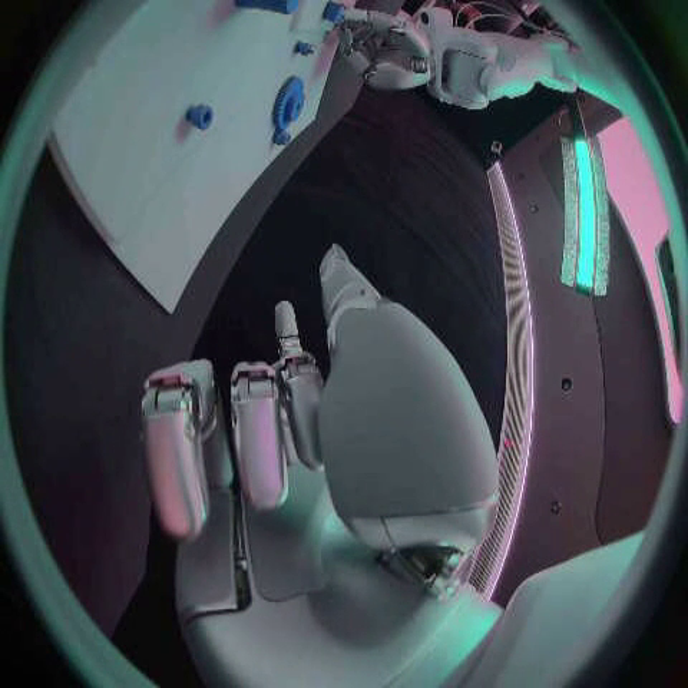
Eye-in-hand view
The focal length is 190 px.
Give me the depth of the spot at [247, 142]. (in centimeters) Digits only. 15.5
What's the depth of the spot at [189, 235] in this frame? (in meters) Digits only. 0.147
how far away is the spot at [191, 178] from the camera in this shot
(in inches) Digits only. 4.3
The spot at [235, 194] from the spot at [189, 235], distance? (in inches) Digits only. 3.3
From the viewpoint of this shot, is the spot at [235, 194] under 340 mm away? Yes
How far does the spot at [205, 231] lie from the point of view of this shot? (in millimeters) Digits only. 173
